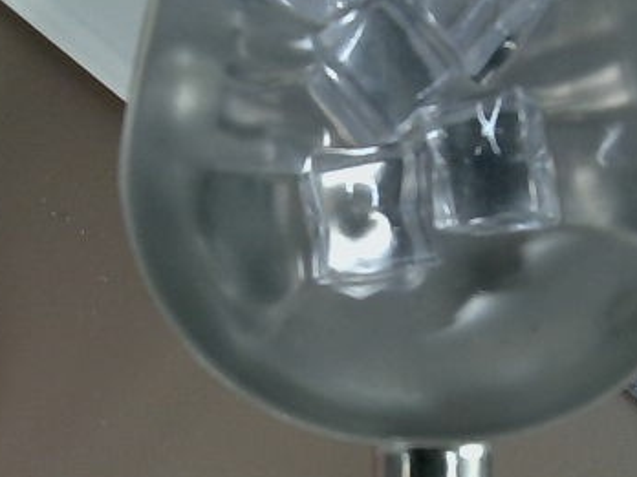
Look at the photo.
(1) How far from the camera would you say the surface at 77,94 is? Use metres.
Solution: It's about 0.324 m away.
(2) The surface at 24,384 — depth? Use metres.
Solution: Looks like 0.349 m.
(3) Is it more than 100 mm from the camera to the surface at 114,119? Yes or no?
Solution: Yes.
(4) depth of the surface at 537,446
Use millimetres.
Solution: That's 335 mm.
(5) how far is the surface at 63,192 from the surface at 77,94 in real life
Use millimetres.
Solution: Just about 38 mm.
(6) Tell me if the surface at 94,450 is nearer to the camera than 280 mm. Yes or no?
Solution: No.
